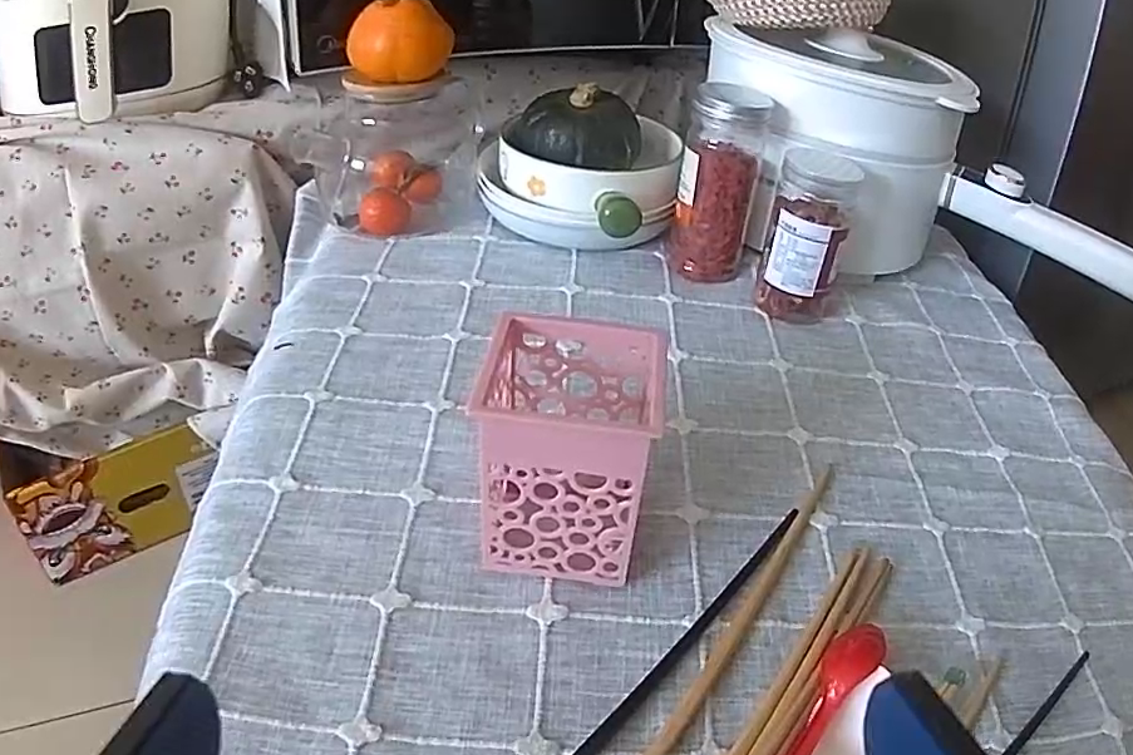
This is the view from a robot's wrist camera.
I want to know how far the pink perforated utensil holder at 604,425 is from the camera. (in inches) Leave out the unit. 11.7
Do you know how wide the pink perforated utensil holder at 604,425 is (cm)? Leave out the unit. 6.9
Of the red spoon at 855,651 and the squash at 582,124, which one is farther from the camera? squash
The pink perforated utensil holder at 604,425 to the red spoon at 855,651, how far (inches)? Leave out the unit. 5.9
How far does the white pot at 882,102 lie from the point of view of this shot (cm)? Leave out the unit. 46.6
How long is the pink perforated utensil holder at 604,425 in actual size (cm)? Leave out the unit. 11.7
